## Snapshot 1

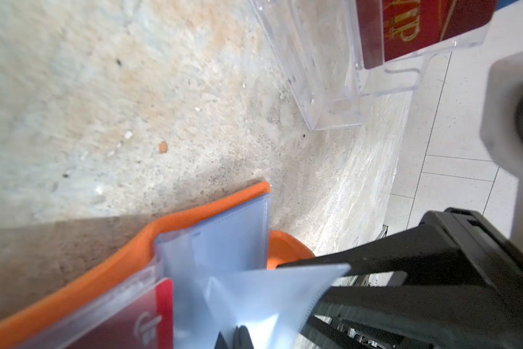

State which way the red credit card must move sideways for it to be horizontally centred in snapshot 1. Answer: left
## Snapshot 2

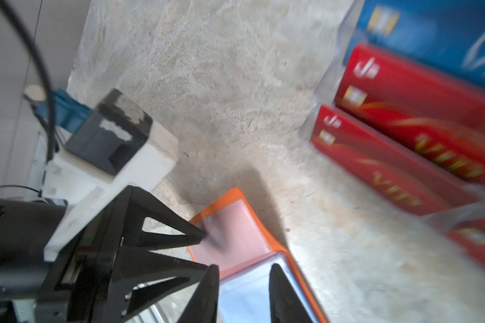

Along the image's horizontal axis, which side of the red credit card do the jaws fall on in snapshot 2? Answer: left
